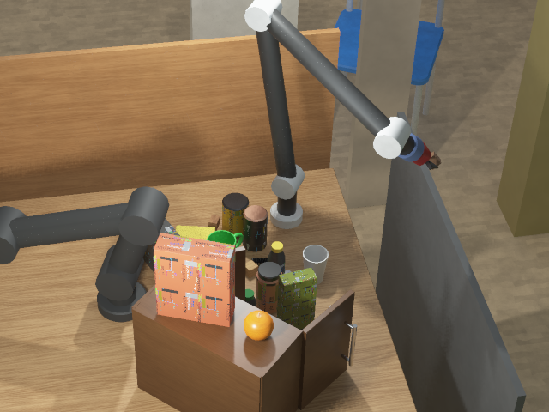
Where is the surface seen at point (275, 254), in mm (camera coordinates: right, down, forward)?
(3, 127, 3155)

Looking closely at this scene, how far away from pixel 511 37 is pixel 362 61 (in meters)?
1.67

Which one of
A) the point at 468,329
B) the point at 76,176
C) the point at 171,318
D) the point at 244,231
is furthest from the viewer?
the point at 76,176

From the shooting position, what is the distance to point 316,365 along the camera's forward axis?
286.0 centimetres

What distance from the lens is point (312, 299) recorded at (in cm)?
304.8

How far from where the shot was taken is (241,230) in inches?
131.70

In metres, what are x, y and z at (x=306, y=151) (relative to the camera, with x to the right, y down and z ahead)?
(0.097, -0.164, 3.641)

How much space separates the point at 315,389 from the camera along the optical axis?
292.6 centimetres

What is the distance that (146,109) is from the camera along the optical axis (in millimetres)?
3422

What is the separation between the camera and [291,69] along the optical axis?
3.42 m

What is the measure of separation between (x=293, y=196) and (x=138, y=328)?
28.46 inches

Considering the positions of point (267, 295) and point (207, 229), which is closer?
point (267, 295)

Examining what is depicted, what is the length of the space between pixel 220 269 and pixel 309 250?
63.5 centimetres

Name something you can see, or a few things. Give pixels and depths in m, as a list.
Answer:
- jar (268, 287): 3.081 m

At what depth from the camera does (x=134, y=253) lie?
2.98 meters

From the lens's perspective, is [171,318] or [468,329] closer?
[171,318]

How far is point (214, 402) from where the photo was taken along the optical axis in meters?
2.80

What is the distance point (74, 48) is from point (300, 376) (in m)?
3.15
